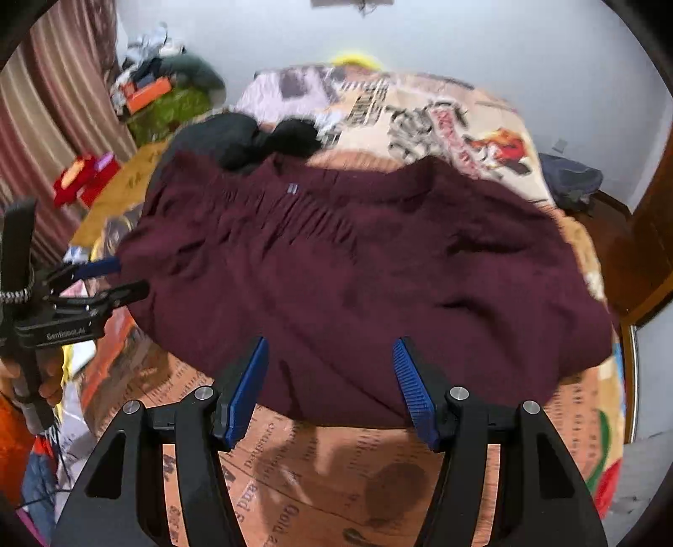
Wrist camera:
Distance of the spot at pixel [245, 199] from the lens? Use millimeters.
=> 257 millimeters
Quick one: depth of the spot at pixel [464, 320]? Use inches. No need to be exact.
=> 7 inches
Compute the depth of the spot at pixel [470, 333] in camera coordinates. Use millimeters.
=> 160 millimeters
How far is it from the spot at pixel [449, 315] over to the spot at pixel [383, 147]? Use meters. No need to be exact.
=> 0.28 meters
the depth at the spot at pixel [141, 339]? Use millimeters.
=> 207 millimeters
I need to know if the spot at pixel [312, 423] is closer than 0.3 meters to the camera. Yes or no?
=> yes
